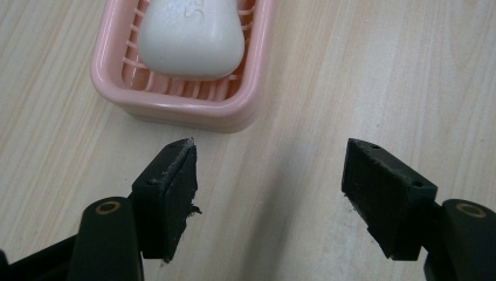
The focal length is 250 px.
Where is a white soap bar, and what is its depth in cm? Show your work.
Pixel: (190, 34)
Edges: (138, 39), (243, 39)
Size in the image = 243 - 138 = 105 px
Physical size: about 4.7 cm
Distance = focal length * physical size / size in the image = 250 * 4.7 / 105 = 11.2 cm
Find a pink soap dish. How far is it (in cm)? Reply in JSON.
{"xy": [214, 105], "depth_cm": 12.1}
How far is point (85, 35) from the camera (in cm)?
16.5
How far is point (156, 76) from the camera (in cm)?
14.3
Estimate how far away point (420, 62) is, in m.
0.15
